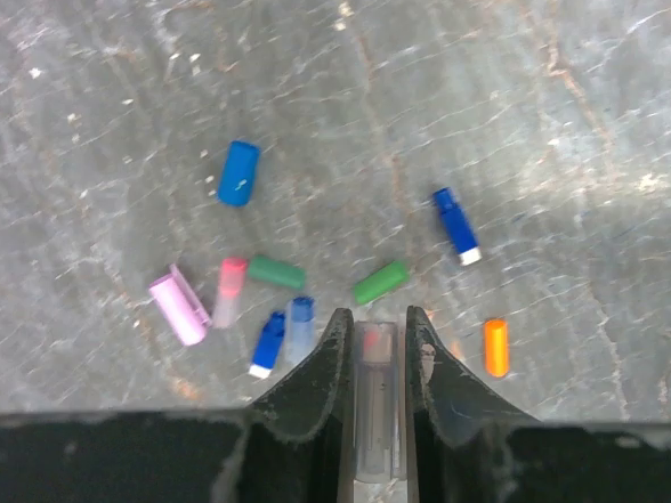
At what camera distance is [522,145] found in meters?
0.242

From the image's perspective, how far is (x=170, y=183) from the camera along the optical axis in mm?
276

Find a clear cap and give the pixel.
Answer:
[374,397]

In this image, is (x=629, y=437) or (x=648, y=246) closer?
(x=629, y=437)

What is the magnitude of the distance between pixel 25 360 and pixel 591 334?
1.127 ft

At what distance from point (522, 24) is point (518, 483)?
0.242 meters

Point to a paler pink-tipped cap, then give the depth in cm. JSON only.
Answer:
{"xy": [229, 291], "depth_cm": 28.2}

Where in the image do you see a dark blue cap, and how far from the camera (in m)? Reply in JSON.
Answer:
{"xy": [267, 343], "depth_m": 0.287}

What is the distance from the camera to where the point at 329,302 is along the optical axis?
0.932 feet

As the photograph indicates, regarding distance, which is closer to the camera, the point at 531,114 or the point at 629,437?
the point at 629,437

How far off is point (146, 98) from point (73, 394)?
19.3 centimetres

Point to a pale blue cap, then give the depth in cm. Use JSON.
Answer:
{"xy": [300, 326], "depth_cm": 28.1}

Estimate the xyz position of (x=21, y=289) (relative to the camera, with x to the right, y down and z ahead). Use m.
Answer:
(-0.184, 0.022, 0.311)

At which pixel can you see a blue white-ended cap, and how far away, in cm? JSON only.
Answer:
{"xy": [458, 224], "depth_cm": 24.8}

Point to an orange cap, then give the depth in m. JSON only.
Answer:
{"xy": [495, 347], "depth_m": 0.270}

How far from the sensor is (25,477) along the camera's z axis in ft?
0.116

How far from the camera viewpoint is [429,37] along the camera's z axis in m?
0.234

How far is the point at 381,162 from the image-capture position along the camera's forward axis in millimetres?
256

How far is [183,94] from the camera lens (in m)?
0.261

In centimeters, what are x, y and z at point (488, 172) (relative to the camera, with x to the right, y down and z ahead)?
(8.0, -4.1, 24.9)

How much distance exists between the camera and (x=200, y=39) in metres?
0.251

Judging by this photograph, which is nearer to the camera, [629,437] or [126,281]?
[629,437]

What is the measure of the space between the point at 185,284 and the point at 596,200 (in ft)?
0.739
